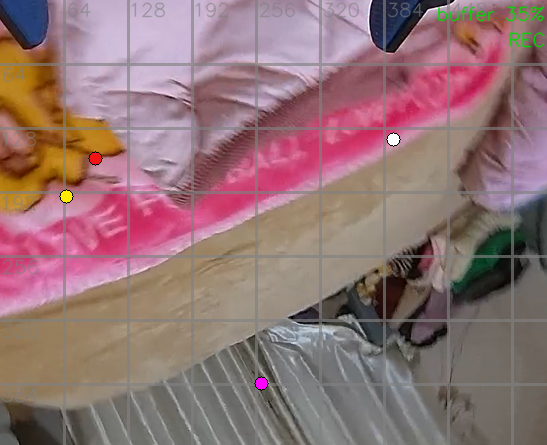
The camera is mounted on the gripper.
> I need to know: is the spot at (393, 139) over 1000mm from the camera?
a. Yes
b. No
b
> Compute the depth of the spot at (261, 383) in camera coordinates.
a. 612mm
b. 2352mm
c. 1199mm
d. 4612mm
b
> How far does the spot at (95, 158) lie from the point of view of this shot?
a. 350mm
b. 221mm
a
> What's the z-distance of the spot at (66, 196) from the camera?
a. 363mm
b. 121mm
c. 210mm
a
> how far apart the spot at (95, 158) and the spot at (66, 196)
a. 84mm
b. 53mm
b
